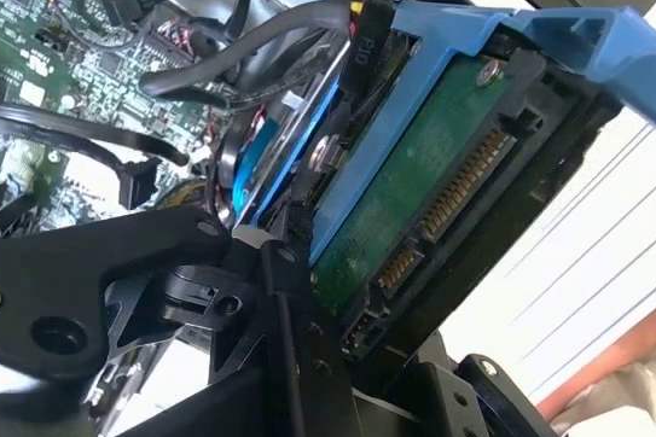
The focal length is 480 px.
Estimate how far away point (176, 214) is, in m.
0.104
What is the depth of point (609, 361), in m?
0.632
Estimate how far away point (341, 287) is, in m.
0.114
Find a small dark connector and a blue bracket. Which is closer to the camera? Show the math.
Small dark connector: at (123, 9), depth ≈ 26.0 cm
Blue bracket: at (607, 45), depth ≈ 7.2 cm
Compare the depths: 7.2 < 26.0
Answer: blue bracket
